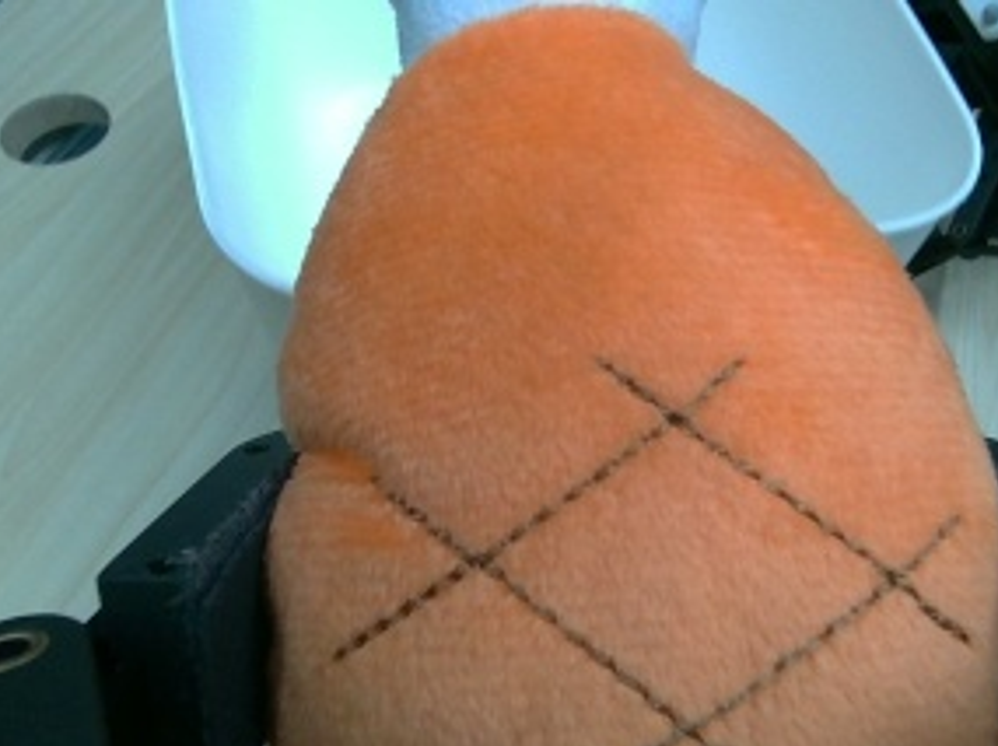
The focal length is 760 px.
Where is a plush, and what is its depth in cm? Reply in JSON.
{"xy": [642, 600], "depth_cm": 6.1}
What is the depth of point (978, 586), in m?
0.067
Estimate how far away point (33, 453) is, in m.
0.285
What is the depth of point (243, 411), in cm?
29.9
